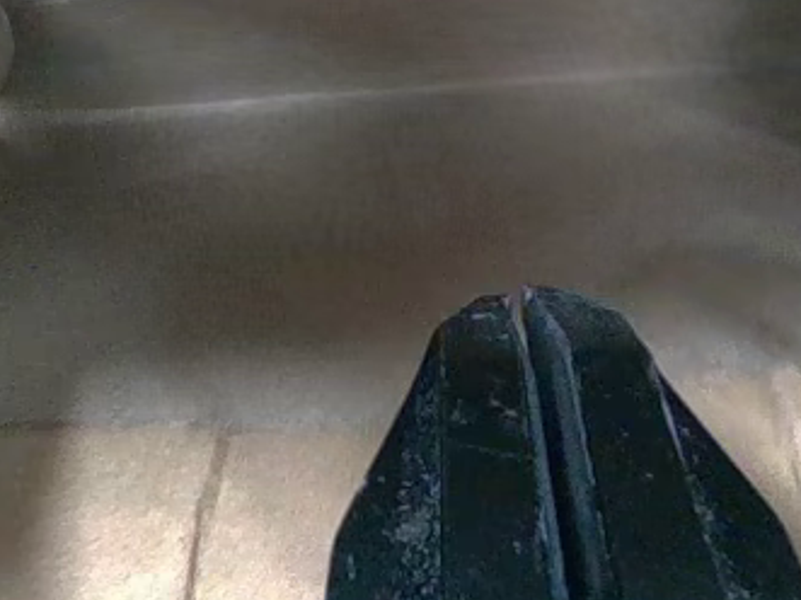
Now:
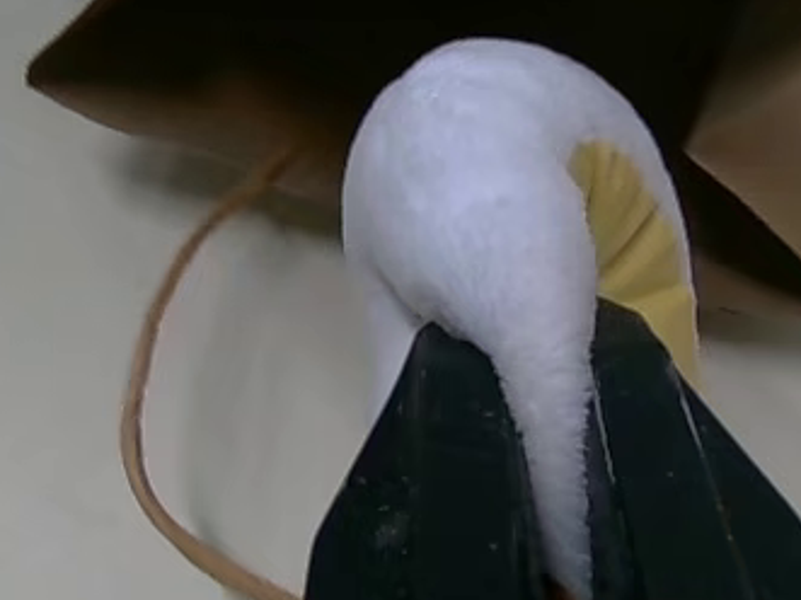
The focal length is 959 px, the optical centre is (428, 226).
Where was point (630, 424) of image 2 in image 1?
on the gripper
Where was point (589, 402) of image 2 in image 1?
on the gripper
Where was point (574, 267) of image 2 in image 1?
moved
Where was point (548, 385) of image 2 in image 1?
moved
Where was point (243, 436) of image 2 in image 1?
out of view
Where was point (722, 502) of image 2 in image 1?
on the gripper
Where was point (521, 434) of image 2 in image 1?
on the gripper
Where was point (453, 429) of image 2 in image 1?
on the gripper
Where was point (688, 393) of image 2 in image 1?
on the gripper
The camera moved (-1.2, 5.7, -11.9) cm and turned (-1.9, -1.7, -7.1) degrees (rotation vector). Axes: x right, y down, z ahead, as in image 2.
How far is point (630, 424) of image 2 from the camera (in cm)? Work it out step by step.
In image 1: it moves with the camera, so can't triangulate
Depth ≈ 6.7 cm
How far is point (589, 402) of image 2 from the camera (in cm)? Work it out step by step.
In image 1: it moves with the camera, so can't triangulate
Depth ≈ 7.0 cm
